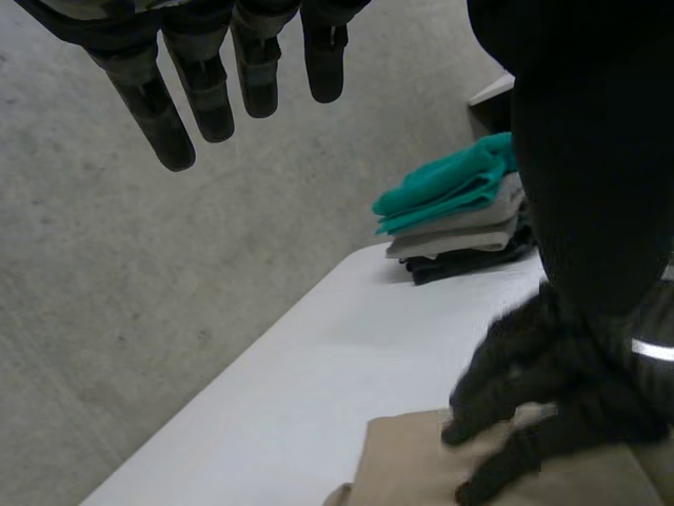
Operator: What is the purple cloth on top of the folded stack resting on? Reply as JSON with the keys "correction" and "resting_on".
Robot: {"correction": "The cloth on top of the stack is teal green, not purple.", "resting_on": "other folded cloths"}
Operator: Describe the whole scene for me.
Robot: Black robotic hands are seen around a white table, with one of them over a tan piece of cloth. A neat stack of folded cloths in teal, greyish beige and black sits farther along the table. The surface beside the table is plain mottled grey, like concrete.
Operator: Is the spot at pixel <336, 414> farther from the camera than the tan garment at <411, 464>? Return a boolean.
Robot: True
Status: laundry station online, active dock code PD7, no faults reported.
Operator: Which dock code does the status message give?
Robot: The active dock code is PD7.
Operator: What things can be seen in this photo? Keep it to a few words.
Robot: Folded cloth stack, tan cloth, white table, black robot hands, grey floor
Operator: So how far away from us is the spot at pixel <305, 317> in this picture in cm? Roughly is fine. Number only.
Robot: 77
